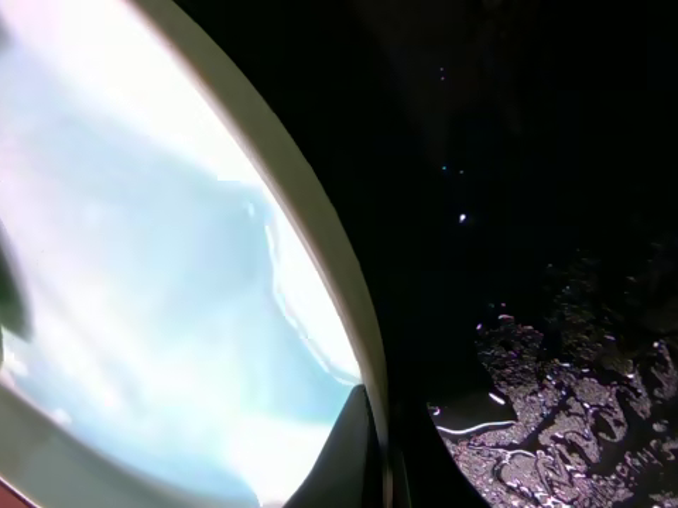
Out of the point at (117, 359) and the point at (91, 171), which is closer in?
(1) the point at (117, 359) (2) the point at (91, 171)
(2) the point at (91, 171)
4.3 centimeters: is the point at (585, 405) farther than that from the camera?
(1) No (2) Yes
(2) Yes
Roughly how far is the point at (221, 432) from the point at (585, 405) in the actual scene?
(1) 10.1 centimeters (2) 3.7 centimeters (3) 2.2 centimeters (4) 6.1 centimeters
(1) 10.1 centimeters
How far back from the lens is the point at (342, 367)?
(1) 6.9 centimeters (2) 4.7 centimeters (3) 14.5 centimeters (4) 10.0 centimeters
(4) 10.0 centimeters
